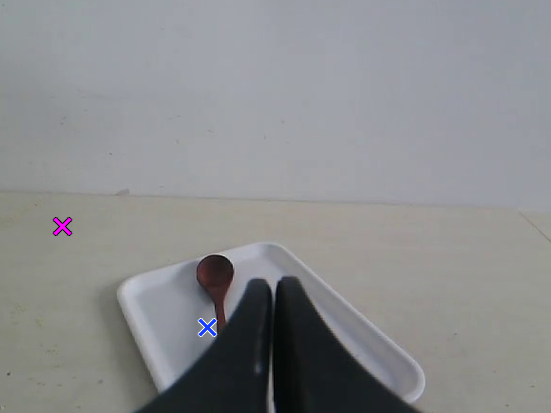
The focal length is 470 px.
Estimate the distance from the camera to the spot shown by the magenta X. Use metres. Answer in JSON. {"value_m": 0.614}
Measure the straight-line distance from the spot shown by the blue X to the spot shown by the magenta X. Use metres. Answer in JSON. {"value_m": 0.286}
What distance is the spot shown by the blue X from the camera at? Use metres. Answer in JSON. {"value_m": 0.444}
